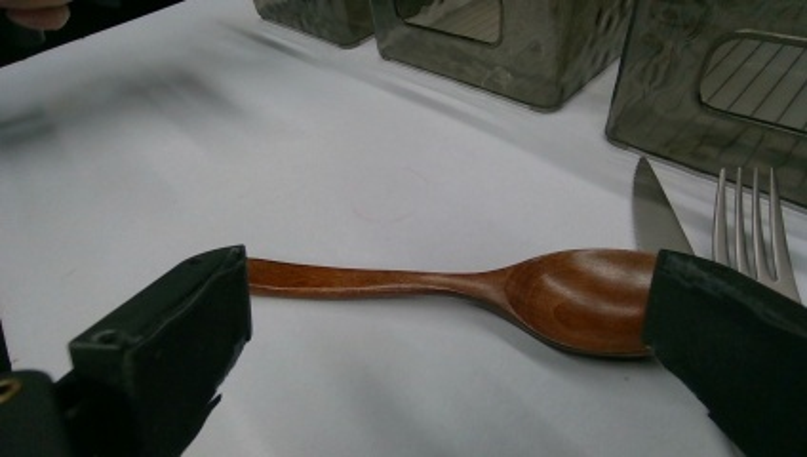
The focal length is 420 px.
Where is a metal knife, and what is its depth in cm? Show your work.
Location: (657, 216)
Opposite edges: (632, 220), (669, 203)
Span in pixels = √((669 - 632)² + (220 - 203)²) = 41 px
Physical span ≈ 1.7 cm
Depth = focal length × physical span / span in pixels = 420 × 1.7 / 41 = 17.4 cm
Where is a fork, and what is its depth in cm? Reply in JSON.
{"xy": [775, 267], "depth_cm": 14.5}
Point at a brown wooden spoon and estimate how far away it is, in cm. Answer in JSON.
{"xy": [457, 286], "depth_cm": 15.2}
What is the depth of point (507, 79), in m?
0.23
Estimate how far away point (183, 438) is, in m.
0.07
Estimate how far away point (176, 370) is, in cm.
6.3
